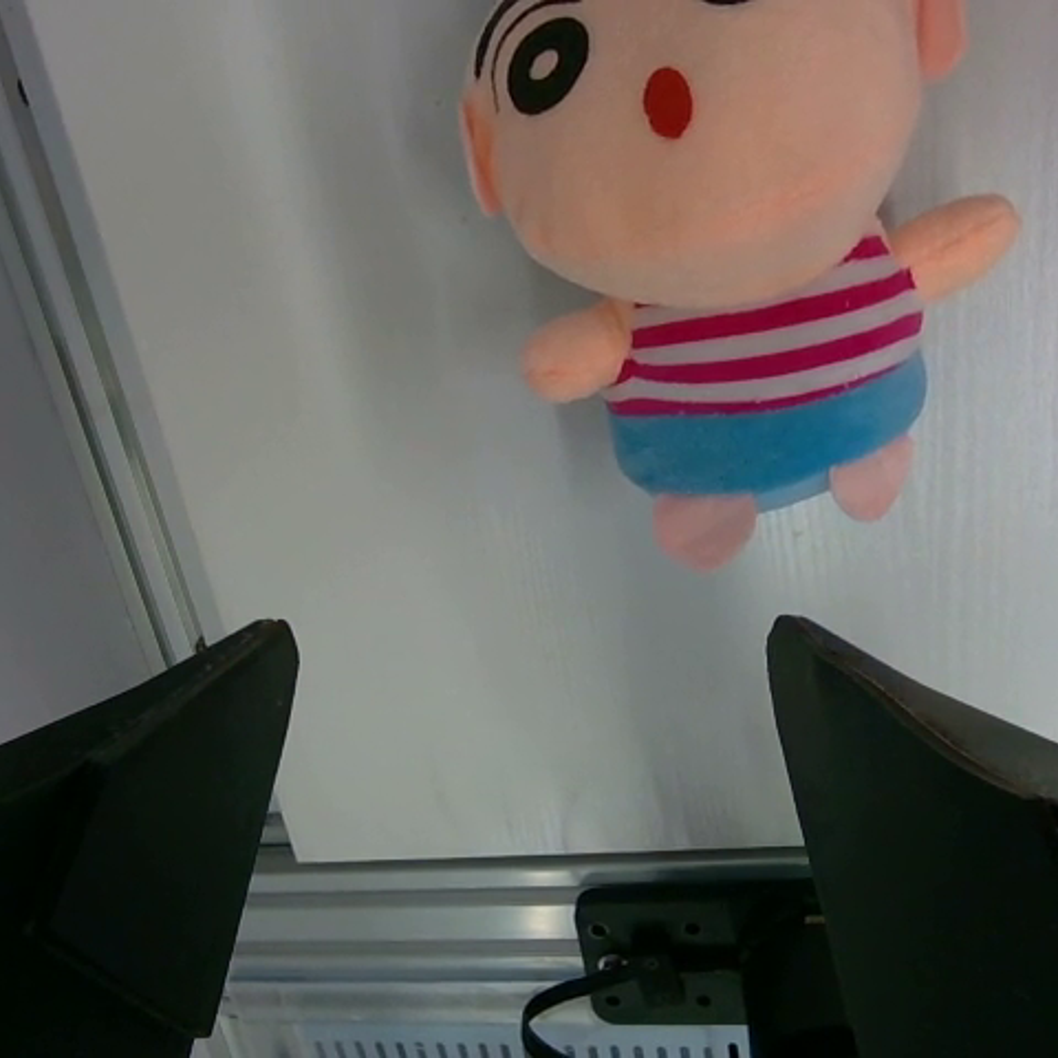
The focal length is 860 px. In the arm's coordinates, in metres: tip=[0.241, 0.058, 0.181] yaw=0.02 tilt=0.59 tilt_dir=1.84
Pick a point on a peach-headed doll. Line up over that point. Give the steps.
Peach-headed doll: pixel (691, 155)
Spot straight below the gripper: (613, 444)
Error right in the image: about 0.025 m
Error up in the image: about 0.085 m
Image right, in the arm's axes = (cos(yaw), sin(yaw)) = (cos(0.02), sin(0.02)) = (1.000, 0.020)
Image up, in the arm's axes = (-sin(yaw), cos(yaw)) = (-0.020, 1.000)
Move = error right * image right + error up * image up = 0.025 * (1.000, 0.020) + 0.085 * (-0.020, 1.000) = (0.023, 0.086) m
New position = tip + move = (0.241, 0.058) + (0.023, 0.086) = (0.264, 0.144) m
Length of the move = sqrt(0.023^2 + 0.086^2) = 0.089 m
Lined up already (within 0.02 m)? 0.089 >= 0.02, so no
